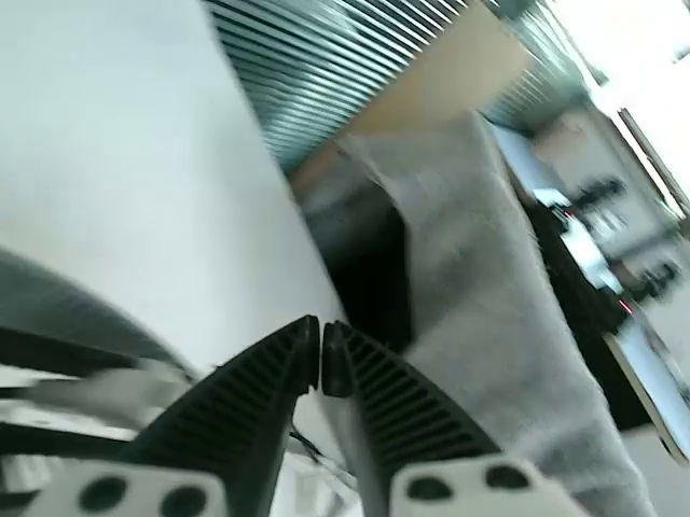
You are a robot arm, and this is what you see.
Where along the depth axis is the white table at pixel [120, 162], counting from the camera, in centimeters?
50.6
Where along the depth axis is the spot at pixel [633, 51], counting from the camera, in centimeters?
193.0
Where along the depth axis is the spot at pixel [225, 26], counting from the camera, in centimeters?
80.9
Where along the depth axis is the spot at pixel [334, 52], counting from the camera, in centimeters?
97.2
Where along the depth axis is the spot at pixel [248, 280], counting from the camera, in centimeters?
53.5
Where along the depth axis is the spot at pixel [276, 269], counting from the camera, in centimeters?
57.2
